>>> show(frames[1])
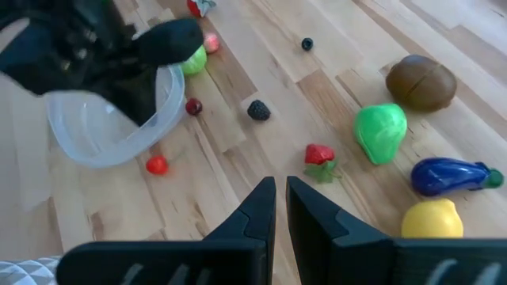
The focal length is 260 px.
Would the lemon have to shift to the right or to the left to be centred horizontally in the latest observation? Left
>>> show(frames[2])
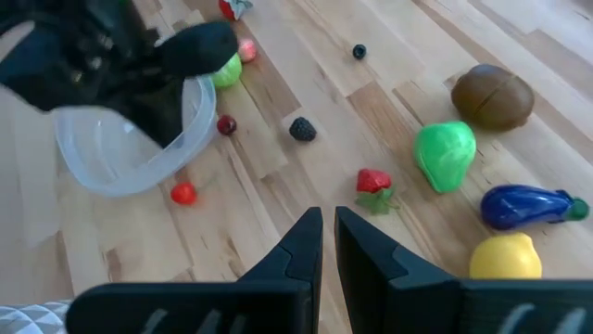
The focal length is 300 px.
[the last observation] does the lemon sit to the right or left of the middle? Right
